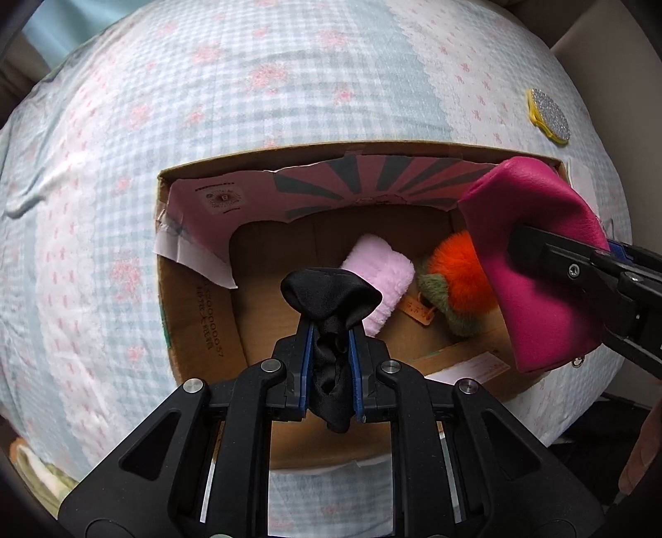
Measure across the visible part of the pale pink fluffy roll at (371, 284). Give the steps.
Actual span: about 5.1 cm
Edges: (341, 264), (398, 302)
Apparent span = sqrt((398 - 341)^2 + (302 - 264)^2) = 69 px
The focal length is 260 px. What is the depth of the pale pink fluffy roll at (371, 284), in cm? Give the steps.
Depth = focal length * actual span / apparent span = 260 * 5.1 / 69 = 19.2 cm
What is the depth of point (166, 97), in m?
0.22
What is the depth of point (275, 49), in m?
0.24
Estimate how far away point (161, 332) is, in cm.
19.5
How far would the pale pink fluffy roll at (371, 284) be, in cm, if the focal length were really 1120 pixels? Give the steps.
Depth = focal length * actual span / apparent span = 1120 * 5.1 / 69 = 82.8 cm
